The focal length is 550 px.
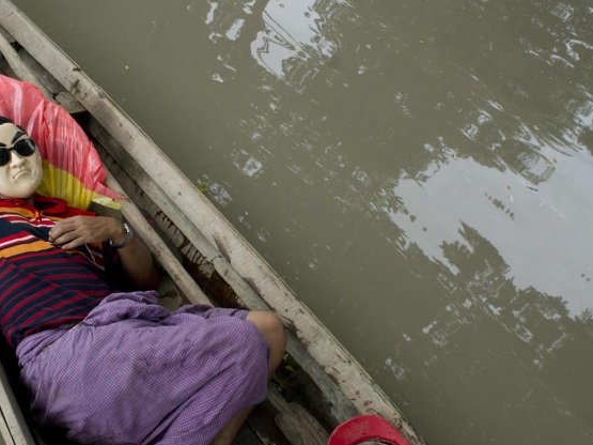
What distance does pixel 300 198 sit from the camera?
3.41 m

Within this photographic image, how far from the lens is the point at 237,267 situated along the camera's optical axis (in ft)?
7.30

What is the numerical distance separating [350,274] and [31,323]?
1797 millimetres

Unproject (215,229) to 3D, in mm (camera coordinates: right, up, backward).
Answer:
(-347, -29, -2306)

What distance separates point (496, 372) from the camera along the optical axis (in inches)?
117

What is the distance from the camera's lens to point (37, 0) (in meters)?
4.09

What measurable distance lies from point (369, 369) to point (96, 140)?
6.01 ft

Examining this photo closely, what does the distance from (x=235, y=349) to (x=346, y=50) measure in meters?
3.17

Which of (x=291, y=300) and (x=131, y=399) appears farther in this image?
(x=291, y=300)

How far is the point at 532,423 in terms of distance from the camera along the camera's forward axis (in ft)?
9.33

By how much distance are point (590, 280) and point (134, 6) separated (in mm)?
3675

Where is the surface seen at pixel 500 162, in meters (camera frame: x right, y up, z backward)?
(1.35, 0.41, -3.95)

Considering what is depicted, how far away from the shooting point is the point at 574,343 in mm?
3144

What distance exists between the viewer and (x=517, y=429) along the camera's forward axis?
9.22 ft

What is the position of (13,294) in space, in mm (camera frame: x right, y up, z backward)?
(-1000, -256, -1842)

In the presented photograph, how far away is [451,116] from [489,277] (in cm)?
137

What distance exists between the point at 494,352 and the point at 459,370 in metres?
0.23

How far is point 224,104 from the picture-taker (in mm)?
3789

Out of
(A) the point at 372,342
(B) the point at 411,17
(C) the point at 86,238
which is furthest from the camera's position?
(B) the point at 411,17

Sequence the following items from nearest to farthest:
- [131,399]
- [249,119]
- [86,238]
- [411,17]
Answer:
[131,399]
[86,238]
[249,119]
[411,17]

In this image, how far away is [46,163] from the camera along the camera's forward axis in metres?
2.37

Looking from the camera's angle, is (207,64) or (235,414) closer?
(235,414)

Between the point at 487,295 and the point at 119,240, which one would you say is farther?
the point at 487,295
